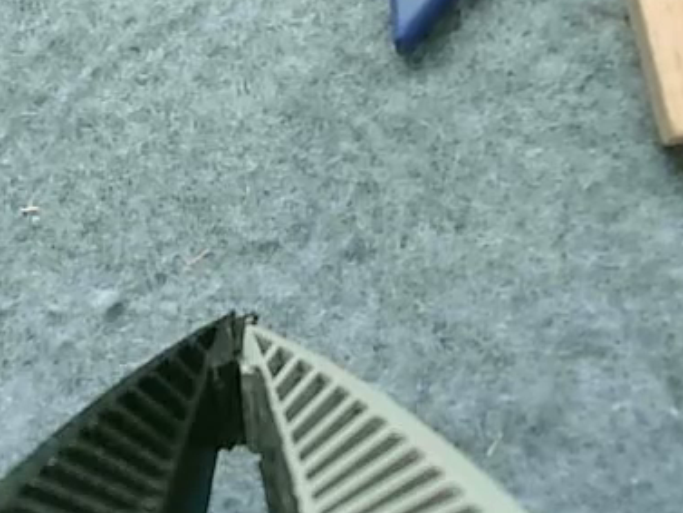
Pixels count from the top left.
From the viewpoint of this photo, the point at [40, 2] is 15.7 cm away.
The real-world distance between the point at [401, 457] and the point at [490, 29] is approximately 7.8 cm.
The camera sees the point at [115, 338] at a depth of 15.0 cm.
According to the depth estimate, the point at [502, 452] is 13.4 cm from the camera.
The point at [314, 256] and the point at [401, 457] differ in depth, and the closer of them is the point at [401, 457].
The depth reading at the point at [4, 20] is 15.8 cm.
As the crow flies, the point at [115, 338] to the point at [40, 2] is 6.8 cm.
